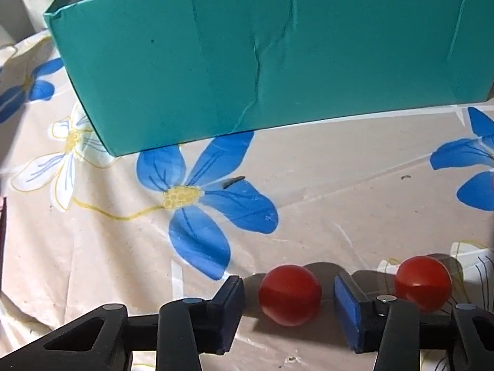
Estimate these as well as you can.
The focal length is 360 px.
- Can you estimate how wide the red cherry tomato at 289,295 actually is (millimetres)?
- The red cherry tomato at 289,295: about 25 millimetres.
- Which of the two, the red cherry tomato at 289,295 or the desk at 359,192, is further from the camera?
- I think the desk.
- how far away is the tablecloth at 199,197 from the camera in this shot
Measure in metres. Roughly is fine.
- Looks like 0.20 metres.
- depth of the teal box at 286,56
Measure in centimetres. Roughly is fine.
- It's about 19 centimetres away.
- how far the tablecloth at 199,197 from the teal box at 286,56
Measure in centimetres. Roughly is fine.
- roughly 9 centimetres
